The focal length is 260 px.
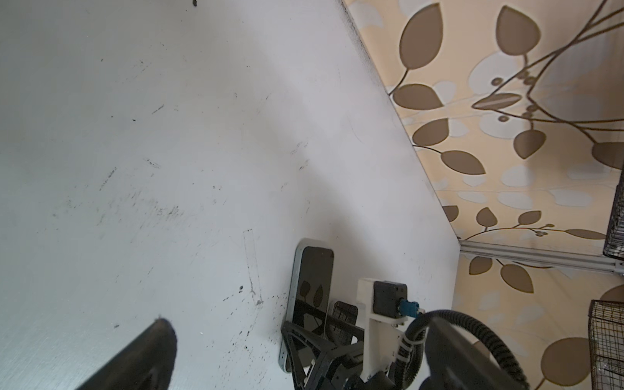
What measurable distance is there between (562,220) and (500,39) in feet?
1.774

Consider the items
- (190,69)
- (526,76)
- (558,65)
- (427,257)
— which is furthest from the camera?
(427,257)

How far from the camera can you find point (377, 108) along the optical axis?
512 mm

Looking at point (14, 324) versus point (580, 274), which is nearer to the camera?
point (14, 324)

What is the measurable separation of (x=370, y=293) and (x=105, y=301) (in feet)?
0.789

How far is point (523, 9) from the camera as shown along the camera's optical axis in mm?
380

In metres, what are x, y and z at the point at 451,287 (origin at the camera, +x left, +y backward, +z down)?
(-0.456, -0.866, 0.283)

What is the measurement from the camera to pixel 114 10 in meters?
0.197

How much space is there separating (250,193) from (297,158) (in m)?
0.087

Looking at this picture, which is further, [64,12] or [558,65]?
[558,65]

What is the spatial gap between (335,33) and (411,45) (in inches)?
6.38

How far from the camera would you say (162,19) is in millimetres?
223

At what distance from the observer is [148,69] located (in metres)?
0.215

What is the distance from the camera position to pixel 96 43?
189 millimetres

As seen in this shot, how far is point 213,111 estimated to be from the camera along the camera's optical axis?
0.259 meters

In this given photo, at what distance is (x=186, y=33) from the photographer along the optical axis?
0.238m

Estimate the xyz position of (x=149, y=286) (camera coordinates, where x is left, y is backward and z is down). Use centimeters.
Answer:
(14.1, -21.8, 7.4)

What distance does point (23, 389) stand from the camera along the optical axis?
0.164 m

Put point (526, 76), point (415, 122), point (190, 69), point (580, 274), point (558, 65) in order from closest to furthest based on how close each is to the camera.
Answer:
point (190, 69)
point (558, 65)
point (526, 76)
point (415, 122)
point (580, 274)

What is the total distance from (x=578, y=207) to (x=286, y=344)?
0.766 m

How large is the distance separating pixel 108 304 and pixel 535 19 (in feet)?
2.019

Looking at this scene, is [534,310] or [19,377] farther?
[534,310]

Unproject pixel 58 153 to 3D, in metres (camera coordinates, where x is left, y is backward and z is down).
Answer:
(0.181, -0.174, -0.028)
